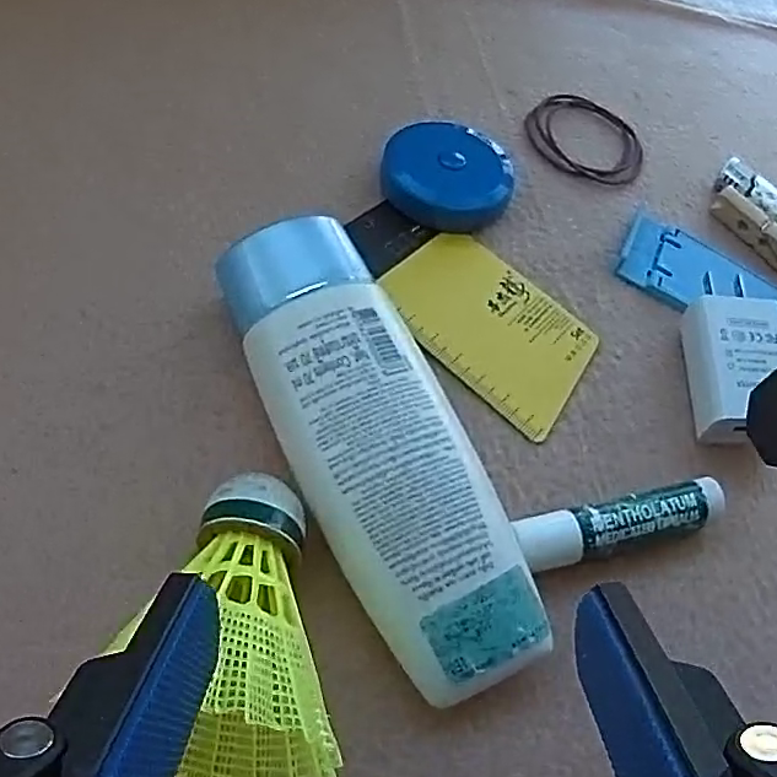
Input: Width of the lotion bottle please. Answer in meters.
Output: 0.046
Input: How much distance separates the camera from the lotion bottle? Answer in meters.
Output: 0.191
